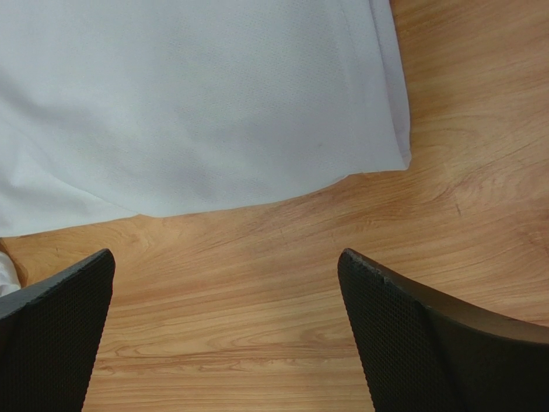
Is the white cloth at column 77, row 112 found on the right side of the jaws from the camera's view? No
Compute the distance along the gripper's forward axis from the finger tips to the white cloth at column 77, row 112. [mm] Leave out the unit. 128
